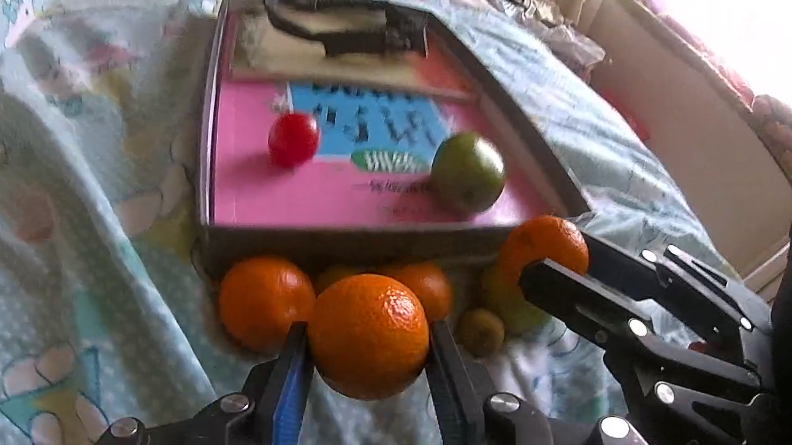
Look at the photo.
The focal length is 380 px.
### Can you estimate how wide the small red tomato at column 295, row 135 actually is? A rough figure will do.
3 centimeters

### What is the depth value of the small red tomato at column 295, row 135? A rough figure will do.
18 centimeters

